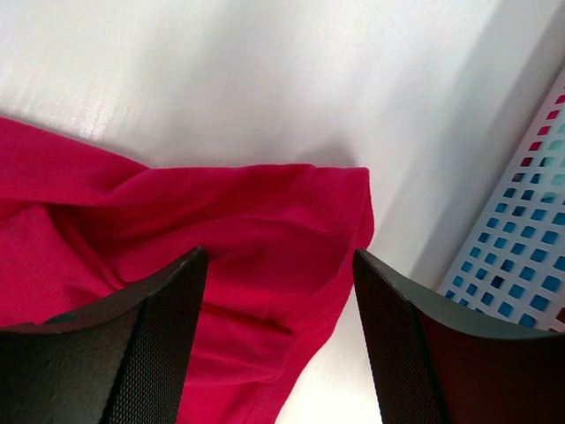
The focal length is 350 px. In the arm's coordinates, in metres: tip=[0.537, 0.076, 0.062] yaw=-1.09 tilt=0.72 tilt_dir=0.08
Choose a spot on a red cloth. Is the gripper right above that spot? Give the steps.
Red cloth: pixel (93, 220)
Going straight down, the gripper lands at: (258, 233)
Offset right in the picture ≈ -0.076 m
Offset up in the picture ≈ 0.012 m
Picture right, in the arm's axes = (cos(yaw), sin(yaw)) = (cos(-1.09), sin(-1.09)) = (0.462, -0.887)
Picture up, in the arm's axes = (-sin(yaw), cos(yaw)) = (0.887, 0.462)
Move = offset right · picture right + offset up · picture up = -0.076 · (0.462, -0.887) + 0.012 · (0.887, 0.462) = (-0.024, 0.073) m
New position = tip + move = (0.537, 0.076) + (-0.024, 0.073) = (0.513, 0.149) m
Length of the move = √((-0.024)² + 0.073²) = 0.077 m
Lined up (within 0.02 m)? 0.077 ≥ 0.02, so no
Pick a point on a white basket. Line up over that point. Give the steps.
White basket: pixel (507, 273)
Going straight down, the gripper lands at: (258, 233)
Offset right in the picture ≈ 0.124 m
Offset up in the picture ≈ -0.020 m
Picture right, in the arm's axes = (cos(yaw), sin(yaw)) = (cos(-1.09), sin(-1.09)) = (0.462, -0.887)
Picture up, in the arm's axes = (-sin(yaw), cos(yaw)) = (0.887, 0.462)
Move = offset right · picture right + offset up · picture up = 0.124 · (0.462, -0.887) + (-0.020) · (0.887, 0.462) = (0.040, -0.119) m
New position = tip + move = (0.537, 0.076) + (0.040, -0.119) = (0.577, -0.043) m
Length of the move = √(0.040² + (-0.119)²) = 0.126 m
Lined up already (within 0.02 m)? 0.126 ≥ 0.02, so no
